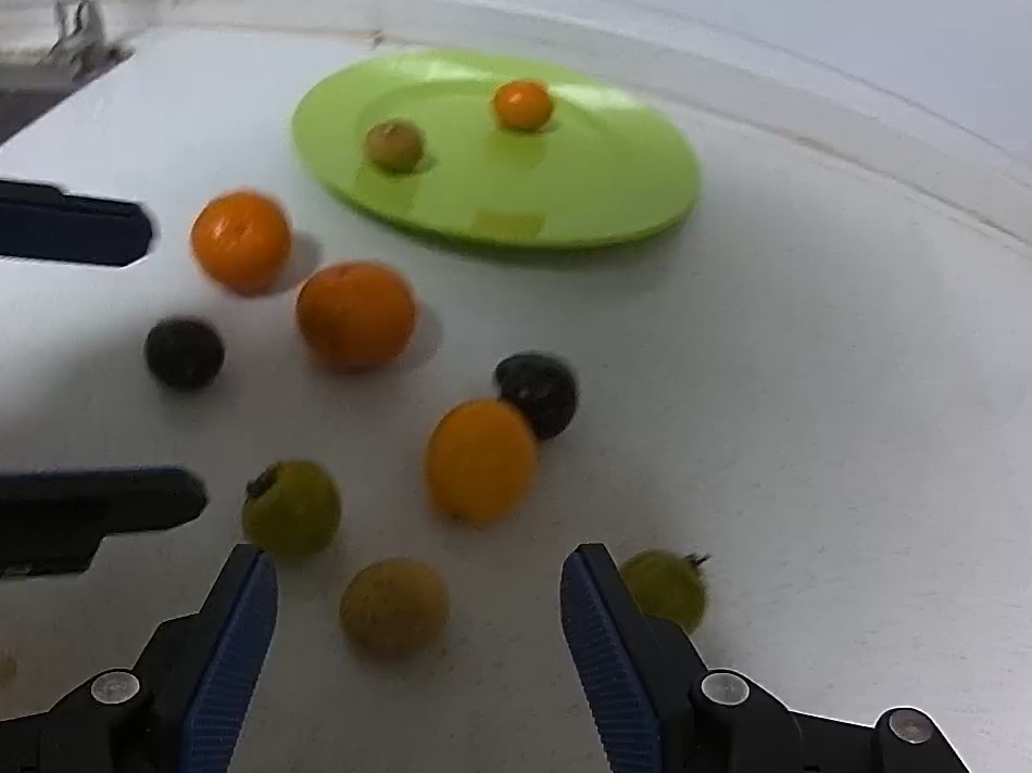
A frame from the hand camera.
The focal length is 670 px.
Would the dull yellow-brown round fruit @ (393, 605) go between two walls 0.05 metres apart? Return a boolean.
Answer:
True
